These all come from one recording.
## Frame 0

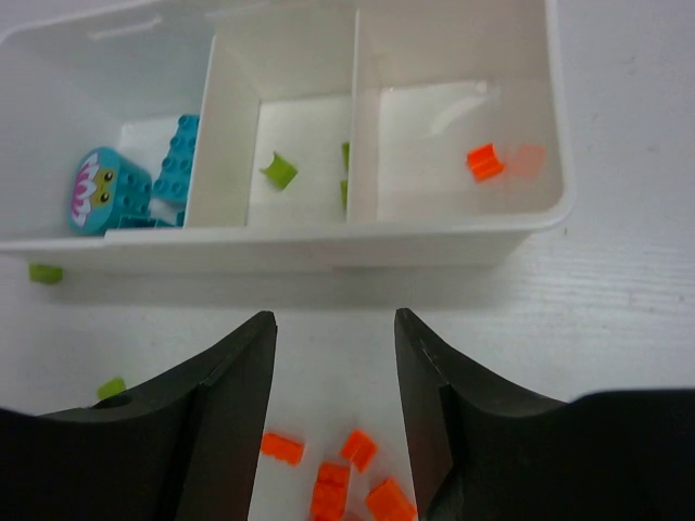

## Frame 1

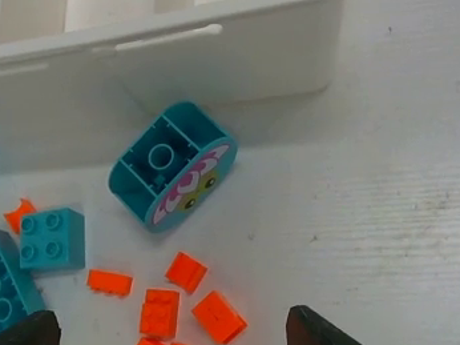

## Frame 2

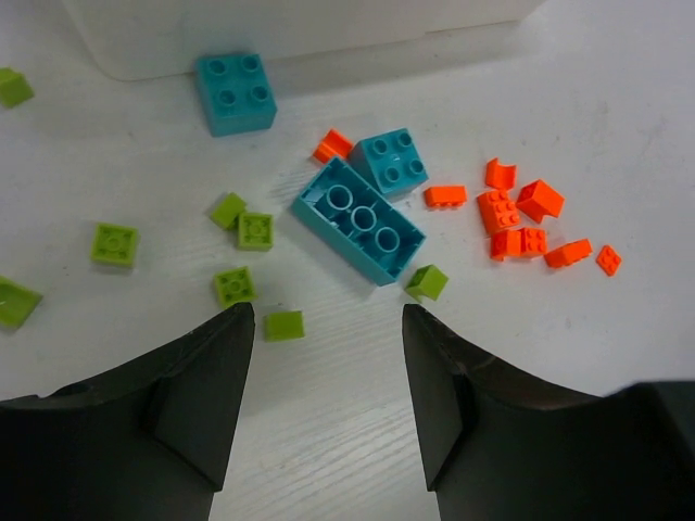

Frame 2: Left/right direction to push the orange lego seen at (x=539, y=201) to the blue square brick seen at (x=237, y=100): left.
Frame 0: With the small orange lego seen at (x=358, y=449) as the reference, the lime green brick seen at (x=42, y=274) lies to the left in the picture.
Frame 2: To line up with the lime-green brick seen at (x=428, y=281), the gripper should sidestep right.
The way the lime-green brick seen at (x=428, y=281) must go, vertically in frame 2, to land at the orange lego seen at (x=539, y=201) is up.
